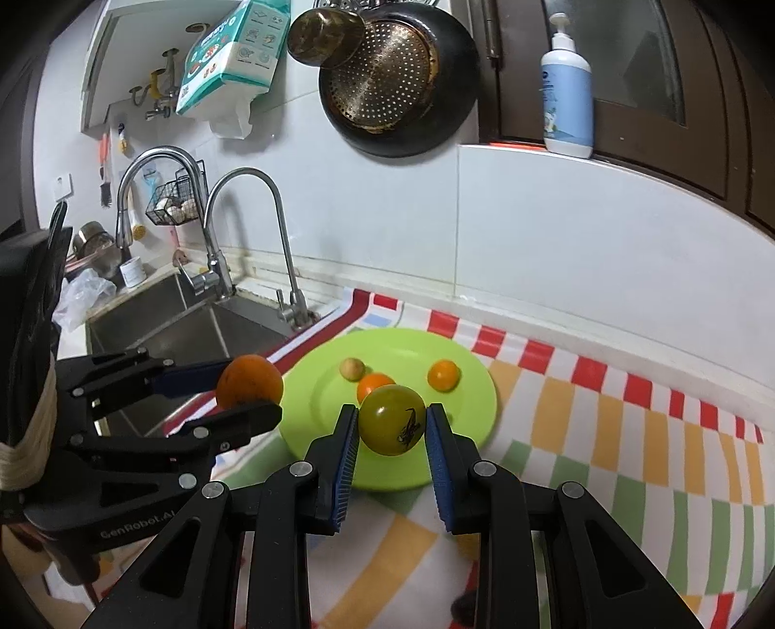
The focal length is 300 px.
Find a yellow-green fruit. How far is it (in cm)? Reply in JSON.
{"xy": [393, 420], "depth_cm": 10.6}
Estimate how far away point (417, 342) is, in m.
0.36
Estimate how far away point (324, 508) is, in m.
0.07
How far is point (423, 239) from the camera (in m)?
0.38
